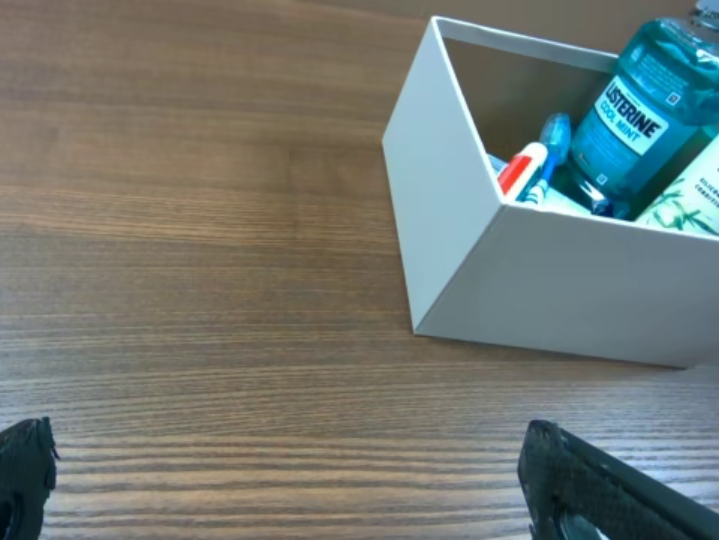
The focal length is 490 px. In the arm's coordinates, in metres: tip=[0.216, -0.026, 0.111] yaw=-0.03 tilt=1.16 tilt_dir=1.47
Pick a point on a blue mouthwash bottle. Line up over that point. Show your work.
Blue mouthwash bottle: at (656, 107)
Spot straight below the gripper: below the picture
Error right in the picture ≈ 0.232 m
Error up in the picture ≈ 0.233 m
Picture right, in the arm's axes = (cos(yaw), sin(yaw)) = (cos(-0.03), sin(-0.03)) = (1.000, -0.030)
Picture up, in the arm's axes = (-sin(yaw), cos(yaw)) = (0.030, 1.000)
Move = error right × picture right + error up × picture up = 0.232 × (1.000, -0.030) + 0.233 × (0.030, 1.000) = (0.239, 0.226) m
Target = tip + move = (0.216, -0.026) + (0.239, 0.226) = (0.455, 0.200) m
Length of the move = √(0.239² + 0.226²) = 0.329 m
Already lined up (within 0.02 m)? 0.329 ≥ 0.02, so no
